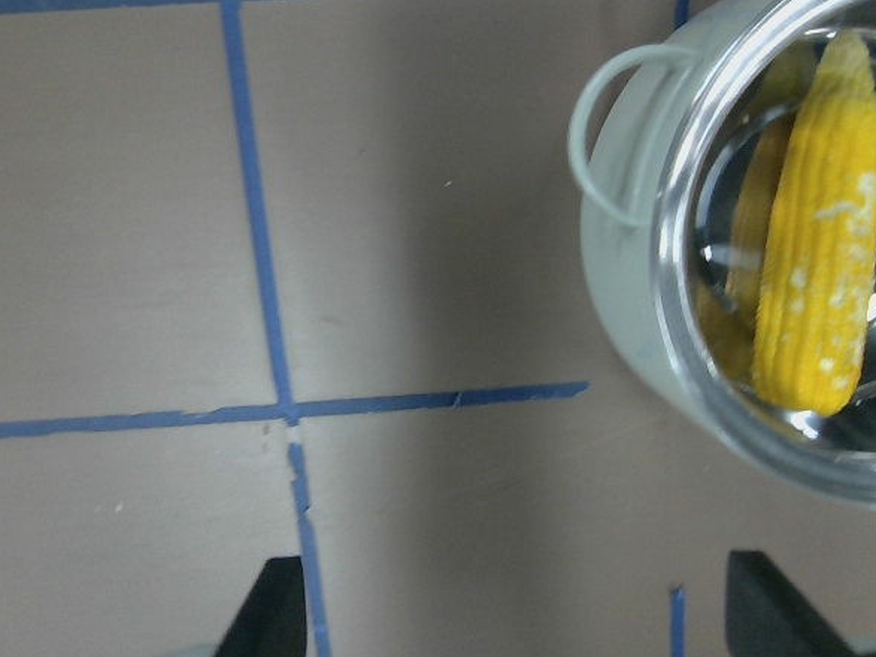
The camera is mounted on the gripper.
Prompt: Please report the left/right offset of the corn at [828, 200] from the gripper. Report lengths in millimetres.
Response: right by 160mm

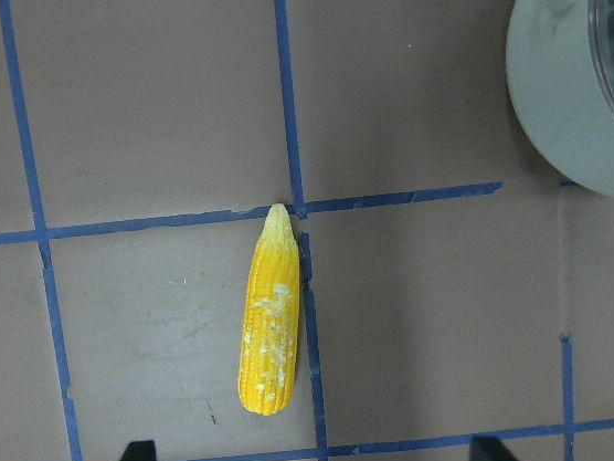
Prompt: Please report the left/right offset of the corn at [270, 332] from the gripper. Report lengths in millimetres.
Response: left by 12mm

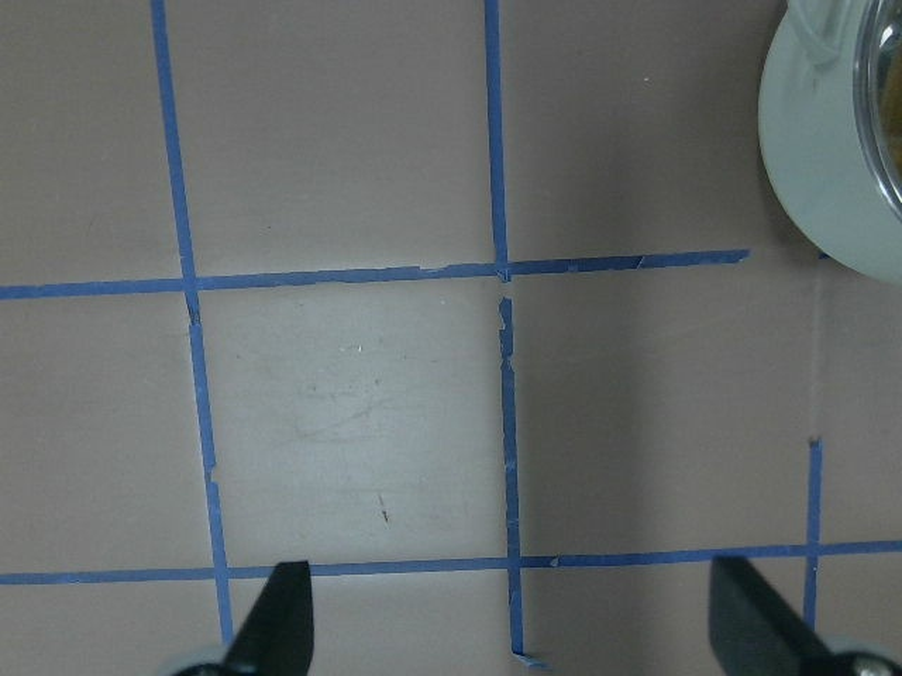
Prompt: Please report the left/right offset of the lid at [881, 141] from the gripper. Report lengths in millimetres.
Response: right by 216mm

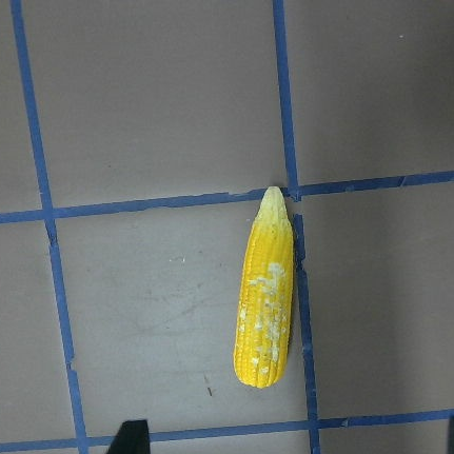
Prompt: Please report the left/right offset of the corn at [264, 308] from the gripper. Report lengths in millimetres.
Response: left by 5mm

